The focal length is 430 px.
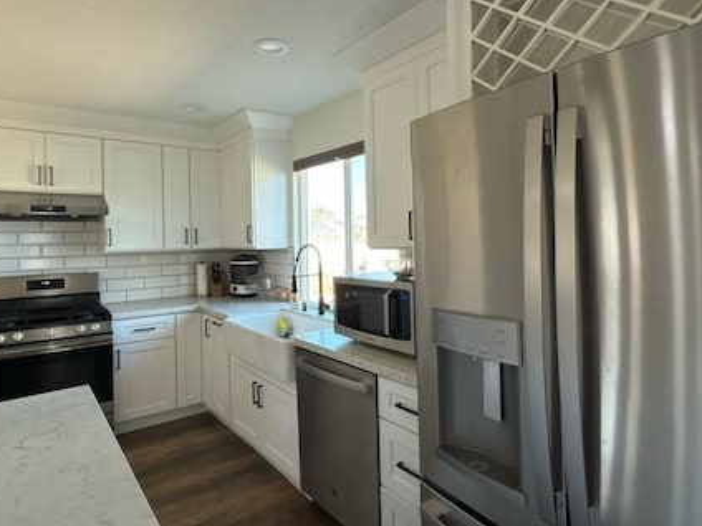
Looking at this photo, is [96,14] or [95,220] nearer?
[96,14]

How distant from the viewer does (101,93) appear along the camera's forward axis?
2.66m

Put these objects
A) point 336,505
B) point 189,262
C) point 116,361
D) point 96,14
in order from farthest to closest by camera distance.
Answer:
point 189,262 → point 116,361 → point 336,505 → point 96,14

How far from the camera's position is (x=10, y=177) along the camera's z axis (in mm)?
2762

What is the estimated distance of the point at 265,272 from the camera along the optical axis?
3820 millimetres

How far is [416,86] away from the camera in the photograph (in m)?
1.89

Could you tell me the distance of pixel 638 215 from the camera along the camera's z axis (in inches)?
33.4

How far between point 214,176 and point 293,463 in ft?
8.11

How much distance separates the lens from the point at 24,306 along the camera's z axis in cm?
298

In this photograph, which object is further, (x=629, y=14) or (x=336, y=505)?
(x=336, y=505)

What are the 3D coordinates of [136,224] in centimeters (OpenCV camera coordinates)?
(-174, -32, 330)

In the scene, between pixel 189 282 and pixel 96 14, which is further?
pixel 189 282

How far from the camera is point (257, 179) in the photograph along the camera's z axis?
3.34m

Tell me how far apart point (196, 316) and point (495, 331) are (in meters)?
2.85

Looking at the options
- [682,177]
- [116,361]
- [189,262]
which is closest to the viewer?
[682,177]

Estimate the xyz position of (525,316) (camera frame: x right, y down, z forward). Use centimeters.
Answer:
(39, 12, 101)

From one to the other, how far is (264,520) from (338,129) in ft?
7.91

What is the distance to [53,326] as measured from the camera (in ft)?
8.89

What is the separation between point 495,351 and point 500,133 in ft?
1.75

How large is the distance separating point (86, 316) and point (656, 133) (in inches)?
128

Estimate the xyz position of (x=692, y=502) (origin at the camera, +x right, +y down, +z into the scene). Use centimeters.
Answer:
(60, 42, 84)

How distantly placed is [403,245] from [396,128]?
0.55 m

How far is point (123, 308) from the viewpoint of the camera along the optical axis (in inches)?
128
